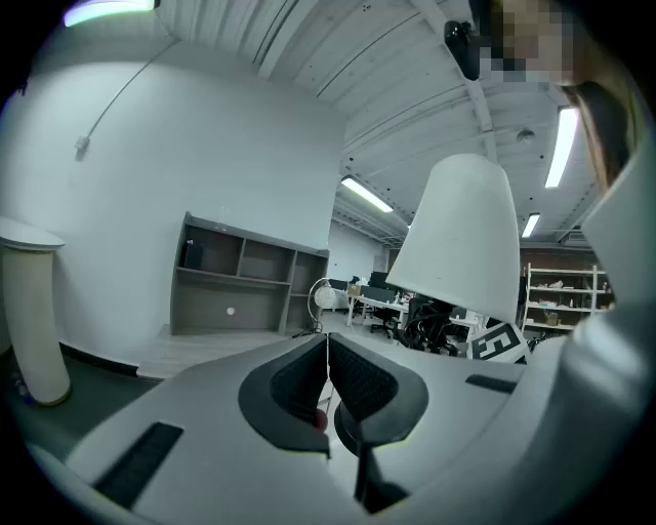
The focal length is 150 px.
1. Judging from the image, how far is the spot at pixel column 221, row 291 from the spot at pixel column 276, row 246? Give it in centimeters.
42.0
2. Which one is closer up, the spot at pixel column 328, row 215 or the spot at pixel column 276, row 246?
spot at pixel column 276, row 246
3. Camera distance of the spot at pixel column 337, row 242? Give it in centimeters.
436.0
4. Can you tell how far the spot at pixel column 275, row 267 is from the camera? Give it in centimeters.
97.9
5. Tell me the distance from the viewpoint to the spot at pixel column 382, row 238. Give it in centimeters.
481.5
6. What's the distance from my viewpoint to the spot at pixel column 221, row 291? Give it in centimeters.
78.4
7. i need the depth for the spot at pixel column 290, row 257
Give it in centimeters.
95.8
